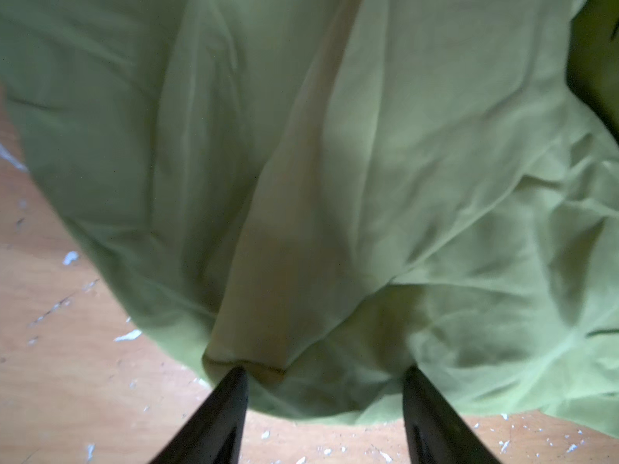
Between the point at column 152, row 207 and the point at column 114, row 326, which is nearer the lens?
The point at column 152, row 207.
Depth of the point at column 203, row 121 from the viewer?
~10.1 cm.
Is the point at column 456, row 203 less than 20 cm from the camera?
Yes.
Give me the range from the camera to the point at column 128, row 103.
~10.2 cm.
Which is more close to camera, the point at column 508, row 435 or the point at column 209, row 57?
The point at column 209, row 57.
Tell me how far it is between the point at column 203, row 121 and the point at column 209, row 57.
~2.1 cm.
